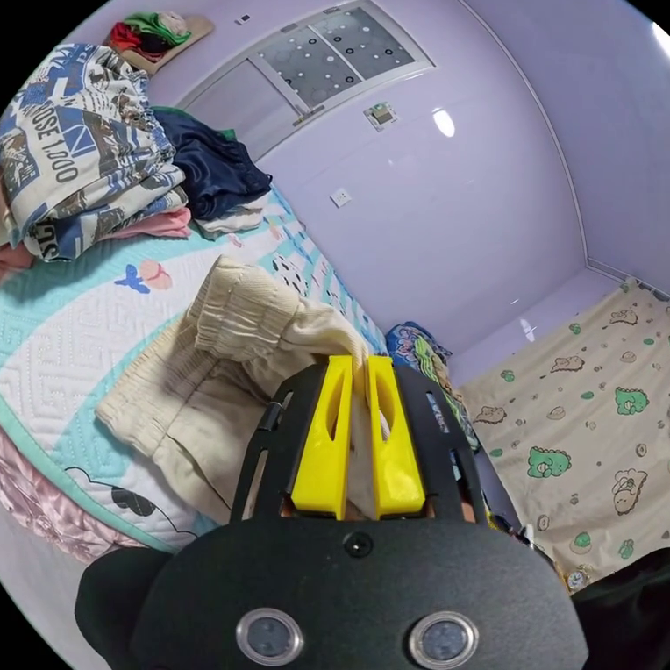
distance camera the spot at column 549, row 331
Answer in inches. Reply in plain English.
The spot at column 549, row 331 sits 59.1 inches from the camera.
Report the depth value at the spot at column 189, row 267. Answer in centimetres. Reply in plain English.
The range from the camera to the spot at column 189, row 267 is 35.9 centimetres.
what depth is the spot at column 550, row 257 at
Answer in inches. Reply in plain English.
In camera coordinates, the spot at column 550, row 257 has a depth of 63.1 inches.
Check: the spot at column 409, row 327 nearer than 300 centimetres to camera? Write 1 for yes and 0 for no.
1
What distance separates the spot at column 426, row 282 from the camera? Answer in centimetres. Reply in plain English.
Along the camera's viewing axis, the spot at column 426, row 282 is 175.1 centimetres out.
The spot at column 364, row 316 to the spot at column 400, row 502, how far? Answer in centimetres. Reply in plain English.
The Euclidean distance from the spot at column 364, row 316 to the spot at column 400, row 502 measures 163.2 centimetres.
